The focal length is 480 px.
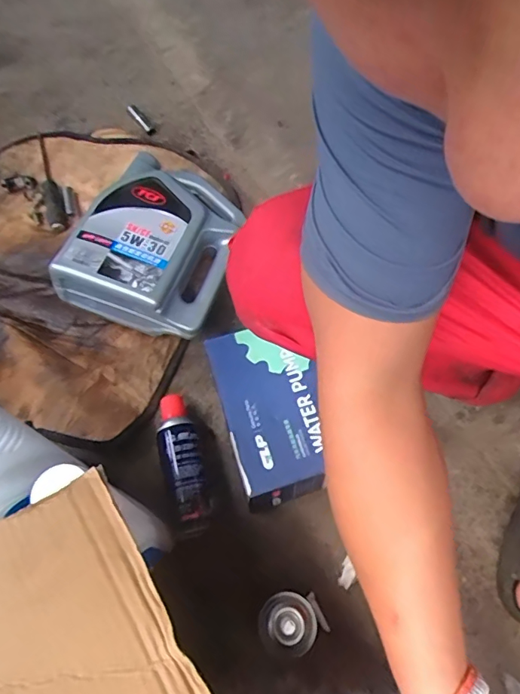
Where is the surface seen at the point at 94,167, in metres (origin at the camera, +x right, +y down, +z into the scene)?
(-0.308, -0.335, 0.901)

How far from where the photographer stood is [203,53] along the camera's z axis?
38.73 inches

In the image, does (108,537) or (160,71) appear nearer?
(108,537)

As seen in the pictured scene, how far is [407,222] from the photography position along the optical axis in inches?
11.00

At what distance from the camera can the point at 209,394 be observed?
2.422 feet

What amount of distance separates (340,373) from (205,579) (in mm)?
441

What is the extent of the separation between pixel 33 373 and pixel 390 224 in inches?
24.01

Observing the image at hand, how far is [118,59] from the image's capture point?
3.356 feet

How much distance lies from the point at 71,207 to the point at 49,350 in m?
0.283

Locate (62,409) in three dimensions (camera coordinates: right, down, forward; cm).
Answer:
(-27.8, 8.8, 68.2)

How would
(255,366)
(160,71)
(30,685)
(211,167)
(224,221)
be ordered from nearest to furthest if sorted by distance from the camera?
(30,685) < (255,366) < (224,221) < (211,167) < (160,71)

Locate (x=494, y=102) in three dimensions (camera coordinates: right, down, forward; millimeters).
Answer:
(34, -35, 70)

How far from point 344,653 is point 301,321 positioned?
45.3 cm

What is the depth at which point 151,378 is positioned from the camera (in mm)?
733

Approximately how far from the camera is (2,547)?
1.171ft

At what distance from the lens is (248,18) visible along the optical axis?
1.035m

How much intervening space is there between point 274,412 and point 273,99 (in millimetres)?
656

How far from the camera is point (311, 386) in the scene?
2.015 feet

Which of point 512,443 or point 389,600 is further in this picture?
point 512,443

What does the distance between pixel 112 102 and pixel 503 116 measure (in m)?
1.097

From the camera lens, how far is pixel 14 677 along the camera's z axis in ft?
1.072

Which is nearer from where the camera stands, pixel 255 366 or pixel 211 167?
pixel 255 366

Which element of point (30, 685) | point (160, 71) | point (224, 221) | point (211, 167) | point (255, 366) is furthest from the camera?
point (160, 71)
